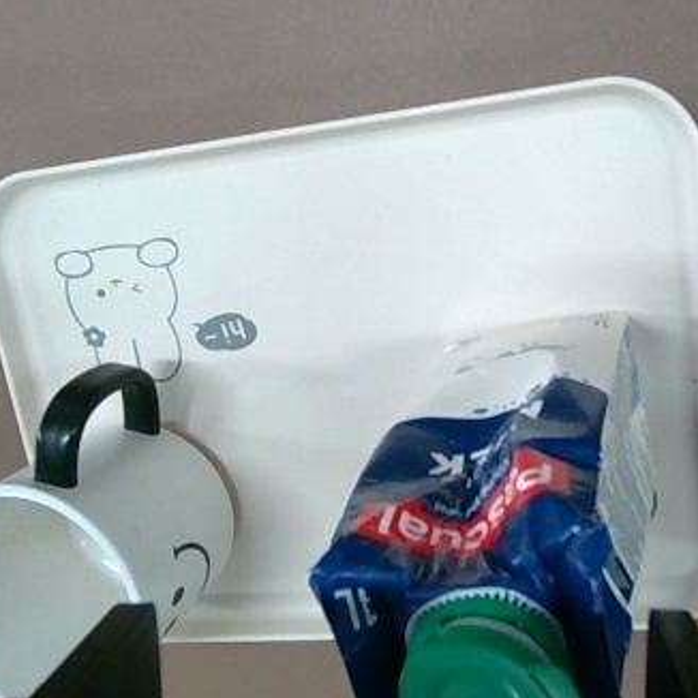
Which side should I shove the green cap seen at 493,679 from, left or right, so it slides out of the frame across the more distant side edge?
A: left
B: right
B

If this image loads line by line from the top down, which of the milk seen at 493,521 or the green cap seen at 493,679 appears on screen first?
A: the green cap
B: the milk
B

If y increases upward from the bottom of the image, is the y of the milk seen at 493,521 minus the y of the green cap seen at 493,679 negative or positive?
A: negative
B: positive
B

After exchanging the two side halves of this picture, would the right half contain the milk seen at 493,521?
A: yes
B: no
B

